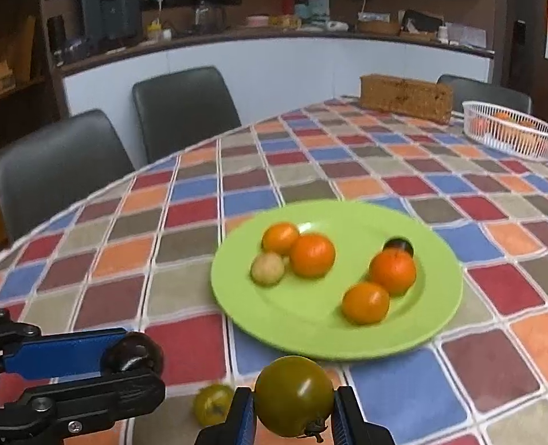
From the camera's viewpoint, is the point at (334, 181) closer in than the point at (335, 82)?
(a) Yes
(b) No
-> (a)
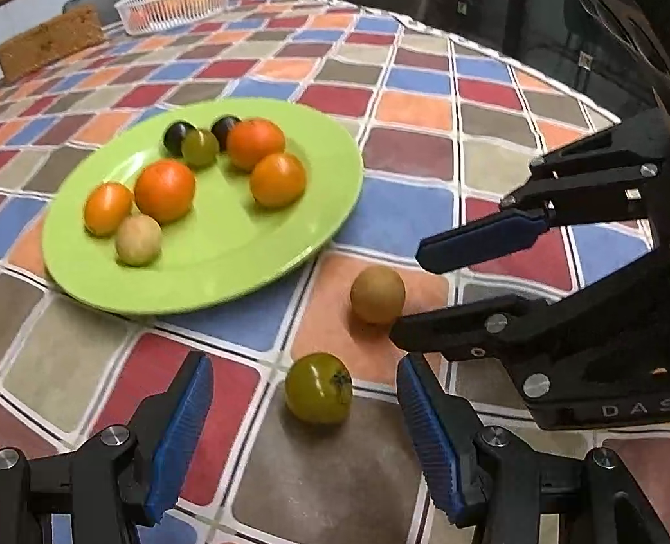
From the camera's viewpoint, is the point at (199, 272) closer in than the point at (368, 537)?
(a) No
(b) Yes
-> (a)
